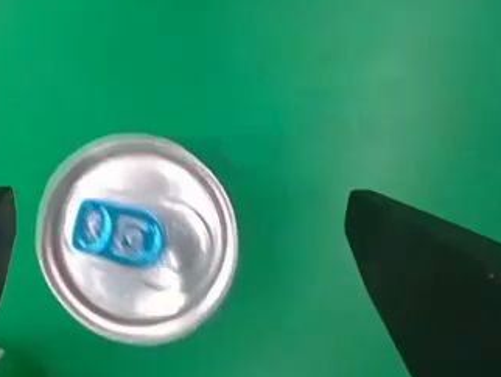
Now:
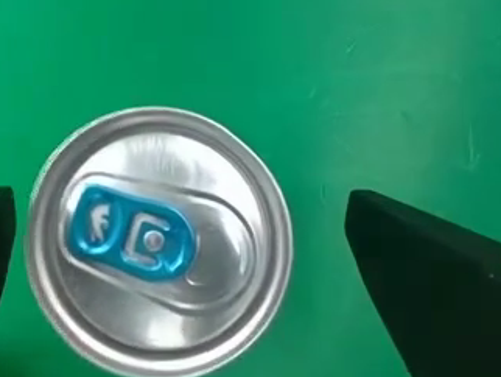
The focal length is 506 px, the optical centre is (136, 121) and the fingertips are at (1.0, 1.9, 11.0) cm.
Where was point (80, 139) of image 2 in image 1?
[77, 164]
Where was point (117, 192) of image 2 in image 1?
[106, 202]
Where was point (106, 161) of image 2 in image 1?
[97, 179]
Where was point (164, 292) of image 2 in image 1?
[144, 274]
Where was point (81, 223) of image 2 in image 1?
[81, 226]
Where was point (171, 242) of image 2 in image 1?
[148, 237]
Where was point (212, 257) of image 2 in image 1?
[180, 247]
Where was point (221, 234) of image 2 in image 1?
[187, 230]
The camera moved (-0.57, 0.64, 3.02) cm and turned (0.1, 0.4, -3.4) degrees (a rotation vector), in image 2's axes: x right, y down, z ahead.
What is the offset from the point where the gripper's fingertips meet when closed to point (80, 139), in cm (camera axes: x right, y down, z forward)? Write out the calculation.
Same point in image 1: (77, 164)
Lens distortion: small
Corrected for the turn = (77, 164) rotated by (-0.1, -0.4, 3.4) degrees = (71, 161)
Disparity in y = 161 - 139 = 22 px
Pixels from centre = 161 - 121 = 40 px
Depth = (focal length * move down - pixels from centre * move ahead) / disparity = (506 * 0.64 - 40 * 3.02) / 22 = (323.84 - 120.8) / 22 = 203.04 / 22 = 9.2 cm
Right of the camera = (x - centre x) * depth / focal length = (80 - 136) * 9.2 / 506 = -1.0 cm
Down from the camera = (y - centre y) * depth / focal length = (139 - 121) * 9.2 / 506 = 0.3 cm
From the fingertips = (right, down, depth) - fingertips = (-1.0, 0.3, 9.2) - (1.0, 1.9, 11.0) = (-2.0, -1.6, -1.8) cm
Is that point where the fingertips would close? no
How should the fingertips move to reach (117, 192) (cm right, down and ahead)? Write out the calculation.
Same point in image 1: (106, 202)
Lens distortion: small
Corrected for the turn = (106, 202) rotated by (-0.1, -0.4, 3.4) degrees = (98, 201)
Disparity in x = 98 - 117 = -19 px
Pixels from centre = 98 - 136 = -38 px
Depth = (focal length * move right - pixels from centre * move ahead) / disparity = (506 * (-0.57) - (-38) * 3.02) / (-19) = (-288.42 - (-114.76)) / (-19) = -173.66 / (-19) = 9.1 cm
Right of the camera = (x - centre x) * depth / focal length = (117 - 136) * 9.1 / 506 = -0.3 cm
Down from the camera = (y - centre y) * depth / focal length = (192 - 121) * 9.1 / 506 = 1.3 cm
From the fingertips = (right, down, depth) - fingertips = (-0.3, 1.3, 9.1) - (1.0, 1.9, 11.0) = (-1.3, -0.6, -1.9) cm
Is that point where the fingertips would close? maybe
